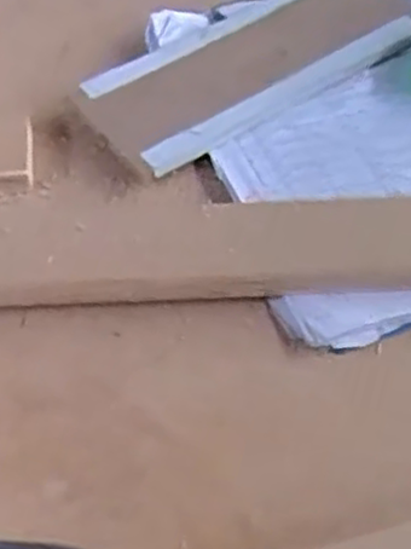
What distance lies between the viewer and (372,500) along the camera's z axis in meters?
0.400

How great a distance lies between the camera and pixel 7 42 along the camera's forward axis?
64.2cm

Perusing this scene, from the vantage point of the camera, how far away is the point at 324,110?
568 mm

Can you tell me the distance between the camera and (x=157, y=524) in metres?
0.412

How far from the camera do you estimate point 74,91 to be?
585 millimetres

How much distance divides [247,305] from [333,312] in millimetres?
48

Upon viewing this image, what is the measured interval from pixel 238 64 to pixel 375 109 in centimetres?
10.2

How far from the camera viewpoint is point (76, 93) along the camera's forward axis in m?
0.573

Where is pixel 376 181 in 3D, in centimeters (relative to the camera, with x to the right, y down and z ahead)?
(10.7, -5.7, 52.9)

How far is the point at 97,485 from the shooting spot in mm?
428

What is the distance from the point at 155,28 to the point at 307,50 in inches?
4.34

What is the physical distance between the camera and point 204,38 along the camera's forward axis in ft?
1.982

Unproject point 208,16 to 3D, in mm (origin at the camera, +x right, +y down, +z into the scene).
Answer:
(3, -184, 628)

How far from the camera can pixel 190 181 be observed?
0.540 m

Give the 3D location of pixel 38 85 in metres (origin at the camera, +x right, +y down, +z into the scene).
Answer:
(-0.112, -0.127, 0.601)
